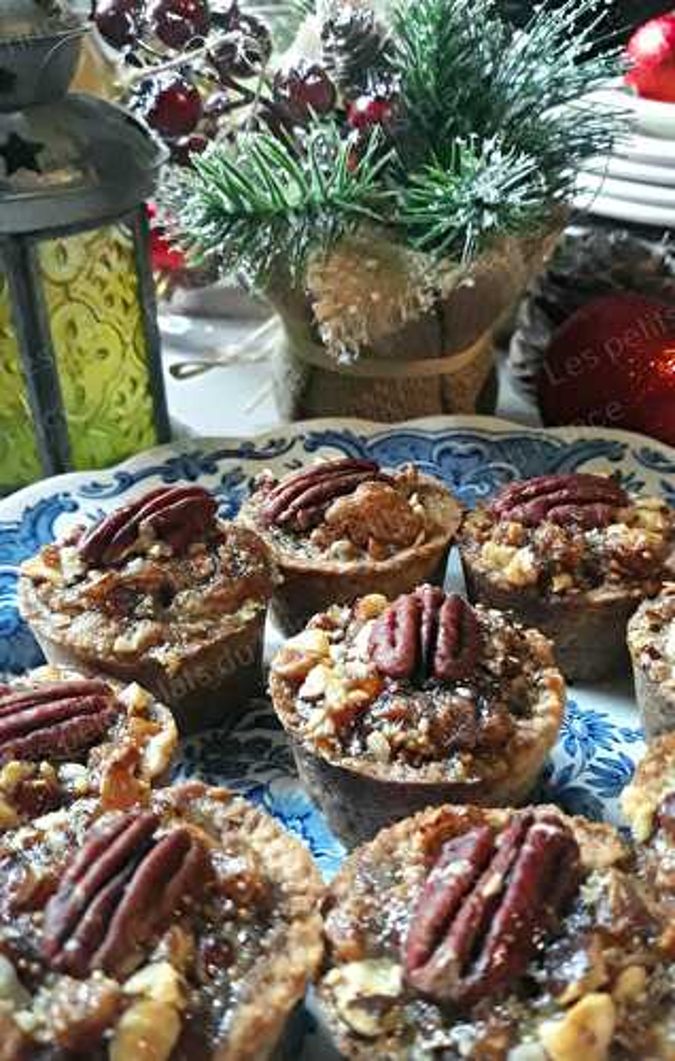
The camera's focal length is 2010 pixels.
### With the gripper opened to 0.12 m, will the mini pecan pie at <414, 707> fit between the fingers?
Yes

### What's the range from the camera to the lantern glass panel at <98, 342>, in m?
0.579 m

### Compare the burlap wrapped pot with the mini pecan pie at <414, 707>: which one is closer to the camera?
The mini pecan pie

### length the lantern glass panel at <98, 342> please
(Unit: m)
0.067 m

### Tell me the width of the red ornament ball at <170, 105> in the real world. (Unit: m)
0.019 m

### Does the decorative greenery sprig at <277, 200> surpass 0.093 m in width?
No

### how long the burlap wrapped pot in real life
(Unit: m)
0.089 m

